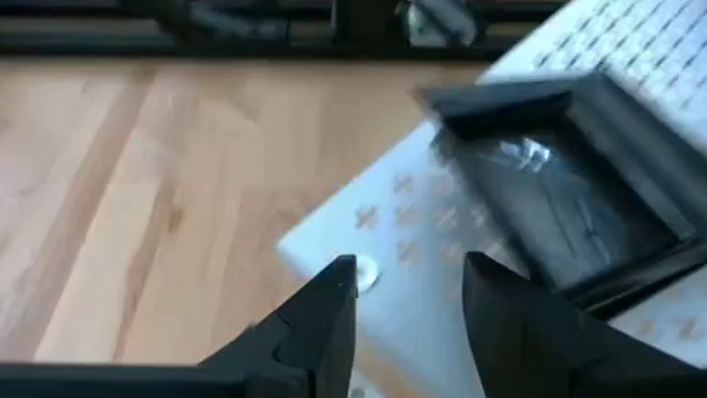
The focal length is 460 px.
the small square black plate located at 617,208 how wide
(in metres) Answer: Approximately 0.076m.
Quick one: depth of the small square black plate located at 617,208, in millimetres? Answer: Approximately 119mm.
